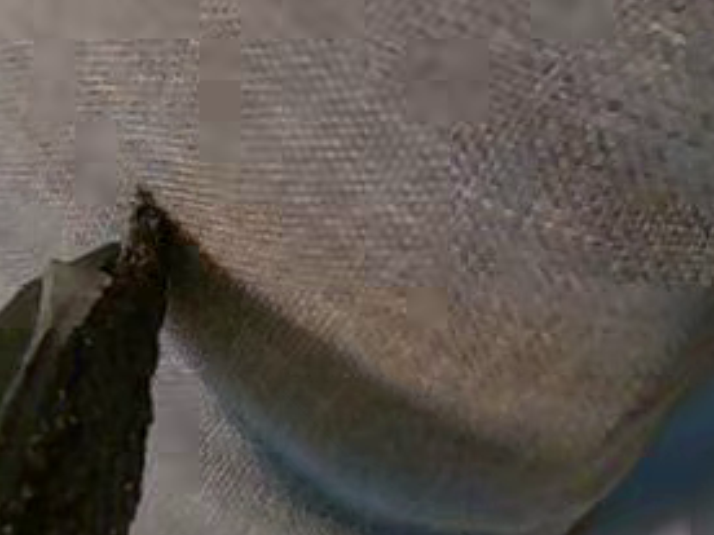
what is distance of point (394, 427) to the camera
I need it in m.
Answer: ~0.102m
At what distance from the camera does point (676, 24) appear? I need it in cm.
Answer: ~6.6cm
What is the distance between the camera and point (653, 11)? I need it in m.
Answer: ~0.066m
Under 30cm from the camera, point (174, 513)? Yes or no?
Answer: yes
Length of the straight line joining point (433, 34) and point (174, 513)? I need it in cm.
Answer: ~8.0cm
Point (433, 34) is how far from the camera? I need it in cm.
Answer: ~7.3cm
